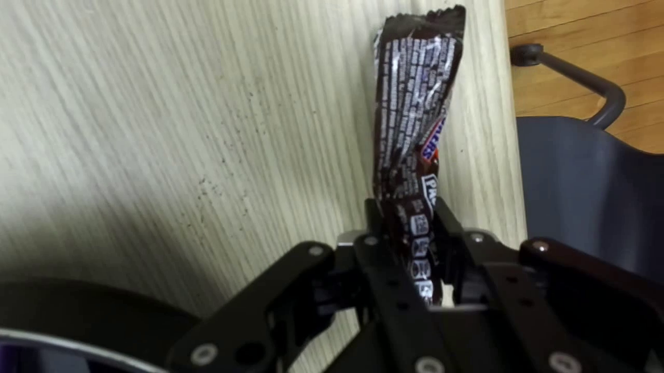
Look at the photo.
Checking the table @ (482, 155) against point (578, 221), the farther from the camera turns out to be point (578, 221).
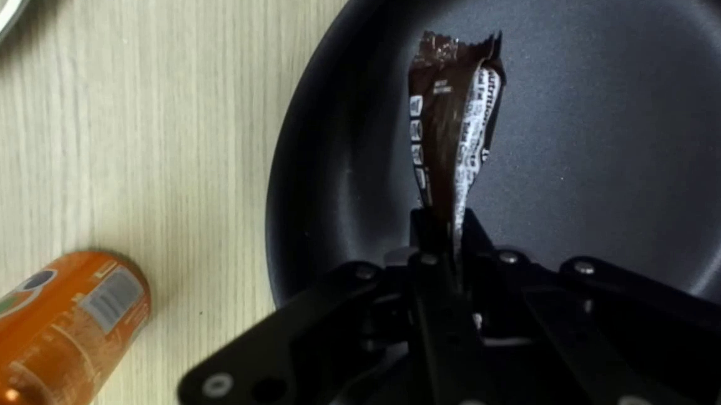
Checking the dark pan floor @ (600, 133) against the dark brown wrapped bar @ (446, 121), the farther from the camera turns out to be the dark pan floor.
